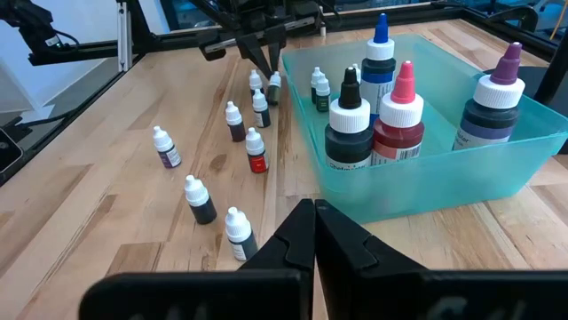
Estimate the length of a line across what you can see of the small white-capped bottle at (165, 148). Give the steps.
Actual size ≈ 4.7 cm
Endpoints: (154, 126), (174, 166)
Size in pixels = √((174 - 154)² + (166 - 126)²) = 45 px
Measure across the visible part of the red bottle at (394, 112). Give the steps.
Actual size ≈ 2.7 cm
Endpoints: (379, 112), (420, 114)
Size in pixels = √((420 - 379)² + (114 - 112)²) = 41 px
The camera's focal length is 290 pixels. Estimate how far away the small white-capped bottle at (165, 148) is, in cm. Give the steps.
Distance = focal length · actual size / size in pixels = 290 · 4.7 / 45 = 30.3 cm
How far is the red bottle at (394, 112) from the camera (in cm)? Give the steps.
Distance = focal length · actual size / size in pixels = 290 · 2.7 / 41 = 19.1 cm
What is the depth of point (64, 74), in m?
1.747
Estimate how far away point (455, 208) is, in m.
0.237
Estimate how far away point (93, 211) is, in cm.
27.8
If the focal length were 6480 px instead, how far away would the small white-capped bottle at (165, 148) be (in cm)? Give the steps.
Distance = focal length · actual size / size in pixels = 6480 · 4.7 / 45 = 676.8 cm
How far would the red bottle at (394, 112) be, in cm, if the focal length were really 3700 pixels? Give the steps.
Distance = focal length · actual size / size in pixels = 3700 · 2.7 / 41 = 243.7 cm
